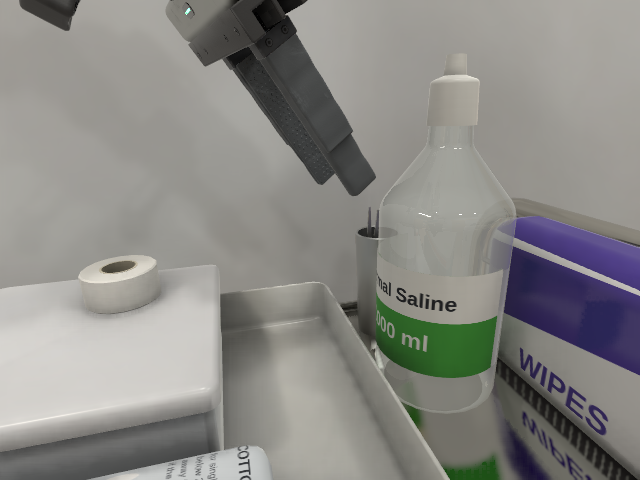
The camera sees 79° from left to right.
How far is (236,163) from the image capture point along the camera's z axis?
45.0 centimetres

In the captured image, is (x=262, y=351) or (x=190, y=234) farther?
(x=190, y=234)

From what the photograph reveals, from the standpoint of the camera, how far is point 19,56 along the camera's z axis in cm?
37.1

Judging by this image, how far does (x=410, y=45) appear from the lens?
0.457 meters

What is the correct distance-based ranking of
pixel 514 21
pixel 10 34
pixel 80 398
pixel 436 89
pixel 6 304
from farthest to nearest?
pixel 514 21
pixel 10 34
pixel 6 304
pixel 436 89
pixel 80 398

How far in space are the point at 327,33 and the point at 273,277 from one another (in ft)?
0.968

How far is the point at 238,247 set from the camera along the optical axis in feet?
1.578

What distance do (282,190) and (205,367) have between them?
0.293 m

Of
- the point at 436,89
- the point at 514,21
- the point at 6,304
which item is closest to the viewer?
the point at 436,89

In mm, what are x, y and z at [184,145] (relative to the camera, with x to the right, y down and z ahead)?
(-150, -105, 431)

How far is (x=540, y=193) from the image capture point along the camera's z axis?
56.6 cm

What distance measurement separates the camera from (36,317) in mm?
268

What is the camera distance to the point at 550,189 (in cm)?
56.9

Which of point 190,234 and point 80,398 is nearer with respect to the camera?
point 80,398

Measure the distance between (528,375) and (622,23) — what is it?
0.512 m

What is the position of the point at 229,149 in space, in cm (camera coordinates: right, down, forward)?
(-10.3, -10.3, 44.3)

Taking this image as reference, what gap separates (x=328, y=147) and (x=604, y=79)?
1.611 feet

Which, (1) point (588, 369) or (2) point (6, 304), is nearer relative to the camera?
(1) point (588, 369)

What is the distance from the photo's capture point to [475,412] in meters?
0.280

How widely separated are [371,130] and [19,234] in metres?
0.411

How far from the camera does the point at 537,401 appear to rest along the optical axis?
28.9 cm

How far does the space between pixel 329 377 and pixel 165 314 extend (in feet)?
0.454

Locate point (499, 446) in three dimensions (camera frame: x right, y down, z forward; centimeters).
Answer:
(11.6, 13.4, 25.2)
